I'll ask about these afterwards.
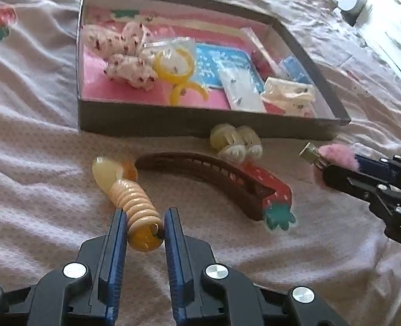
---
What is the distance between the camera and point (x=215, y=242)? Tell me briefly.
19.2 centimetres.
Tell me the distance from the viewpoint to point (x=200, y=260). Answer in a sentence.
I'd say 8.8 centimetres.
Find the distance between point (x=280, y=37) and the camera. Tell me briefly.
41.1 centimetres from the camera.
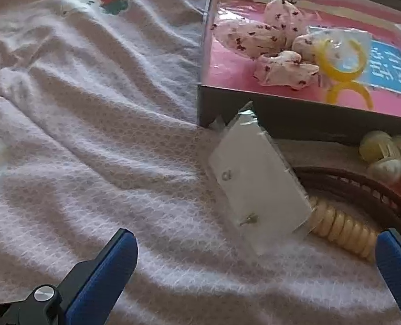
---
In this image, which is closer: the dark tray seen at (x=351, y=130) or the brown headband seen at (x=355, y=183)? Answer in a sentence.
The brown headband is in front.
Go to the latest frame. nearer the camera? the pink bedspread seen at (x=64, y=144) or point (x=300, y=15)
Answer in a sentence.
The pink bedspread seen at (x=64, y=144) is nearer the lens.
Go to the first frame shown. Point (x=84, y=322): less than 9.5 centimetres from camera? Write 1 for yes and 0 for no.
1
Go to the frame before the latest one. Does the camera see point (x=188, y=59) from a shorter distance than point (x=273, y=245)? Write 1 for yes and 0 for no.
0
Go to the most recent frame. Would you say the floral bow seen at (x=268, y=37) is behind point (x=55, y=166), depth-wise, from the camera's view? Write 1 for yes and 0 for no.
1
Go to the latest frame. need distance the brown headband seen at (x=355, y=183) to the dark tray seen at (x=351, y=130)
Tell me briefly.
Roughly 4.6 centimetres in a straight line.
